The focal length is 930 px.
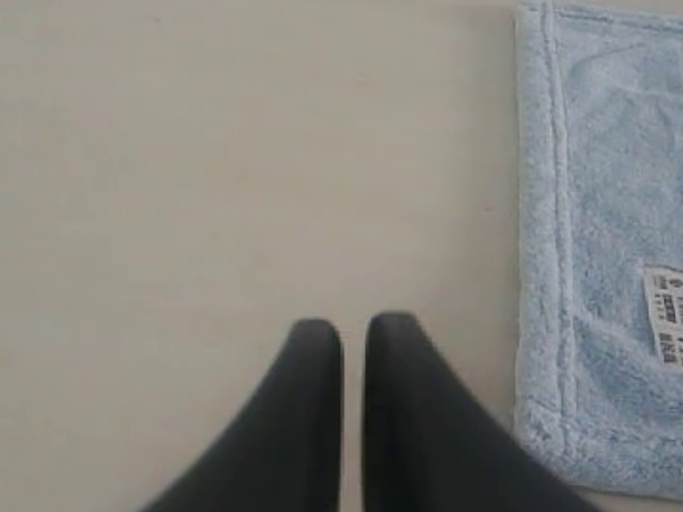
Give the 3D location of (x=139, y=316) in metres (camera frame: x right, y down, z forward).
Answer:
(-0.077, 0.023, 0.364)

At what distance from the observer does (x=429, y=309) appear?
374 millimetres

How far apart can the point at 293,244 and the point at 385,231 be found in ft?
0.14

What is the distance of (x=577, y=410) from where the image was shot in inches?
13.37

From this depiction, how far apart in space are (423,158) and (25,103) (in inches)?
7.95

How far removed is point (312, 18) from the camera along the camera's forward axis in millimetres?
560

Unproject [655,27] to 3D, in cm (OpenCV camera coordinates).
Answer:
(19.5, -14.2, 57.2)

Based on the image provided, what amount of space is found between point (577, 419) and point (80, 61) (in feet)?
1.06

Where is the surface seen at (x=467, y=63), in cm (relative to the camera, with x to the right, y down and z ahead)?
(7.2, -11.0, 52.7)

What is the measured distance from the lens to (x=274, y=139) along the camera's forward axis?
458 mm

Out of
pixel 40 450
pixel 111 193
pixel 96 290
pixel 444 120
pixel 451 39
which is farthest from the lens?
pixel 451 39

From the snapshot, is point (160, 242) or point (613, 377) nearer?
point (613, 377)

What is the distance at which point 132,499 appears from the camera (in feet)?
1.00

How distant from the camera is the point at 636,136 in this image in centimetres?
47.8

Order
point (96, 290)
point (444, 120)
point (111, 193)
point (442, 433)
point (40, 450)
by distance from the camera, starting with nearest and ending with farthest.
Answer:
point (442, 433)
point (40, 450)
point (96, 290)
point (111, 193)
point (444, 120)

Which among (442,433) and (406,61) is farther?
(406,61)

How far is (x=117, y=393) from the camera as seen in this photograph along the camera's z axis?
33.6 centimetres

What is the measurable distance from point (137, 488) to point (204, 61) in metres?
0.28

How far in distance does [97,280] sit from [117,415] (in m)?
0.07

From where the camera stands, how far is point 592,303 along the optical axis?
38.2 centimetres

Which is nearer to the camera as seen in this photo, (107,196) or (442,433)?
(442,433)

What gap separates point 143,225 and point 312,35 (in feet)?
0.64

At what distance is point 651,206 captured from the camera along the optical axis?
1.423 feet
